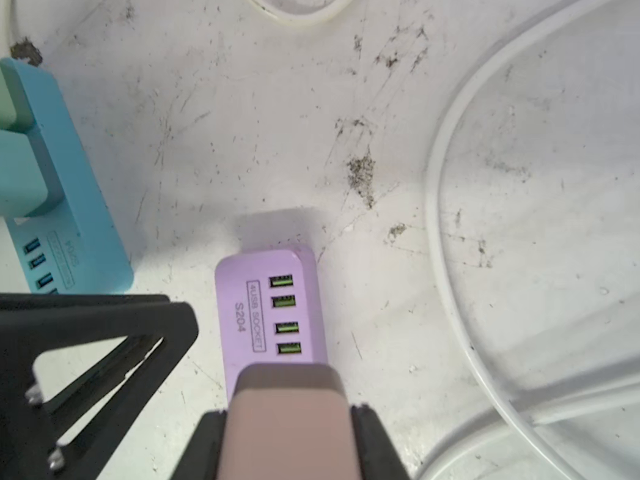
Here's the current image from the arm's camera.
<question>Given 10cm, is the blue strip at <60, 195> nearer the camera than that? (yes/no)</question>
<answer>no</answer>
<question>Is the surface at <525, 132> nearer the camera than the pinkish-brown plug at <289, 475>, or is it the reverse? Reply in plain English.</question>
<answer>Closer: the pinkish-brown plug at <289, 475></answer>
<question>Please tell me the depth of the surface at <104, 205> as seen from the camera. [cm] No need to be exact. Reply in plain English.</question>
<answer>26cm, roughly.</answer>
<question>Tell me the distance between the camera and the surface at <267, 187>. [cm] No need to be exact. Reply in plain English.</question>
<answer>Roughly 24cm from the viewpoint.</answer>
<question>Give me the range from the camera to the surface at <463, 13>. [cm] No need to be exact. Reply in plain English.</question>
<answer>22cm from the camera.</answer>
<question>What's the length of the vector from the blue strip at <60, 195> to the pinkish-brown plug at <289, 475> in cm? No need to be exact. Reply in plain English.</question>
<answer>Somewhere around 23cm.</answer>
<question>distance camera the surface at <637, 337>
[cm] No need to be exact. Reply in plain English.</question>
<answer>21cm from the camera.</answer>
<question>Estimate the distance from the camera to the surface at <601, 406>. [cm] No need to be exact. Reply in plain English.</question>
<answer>Roughly 20cm.</answer>
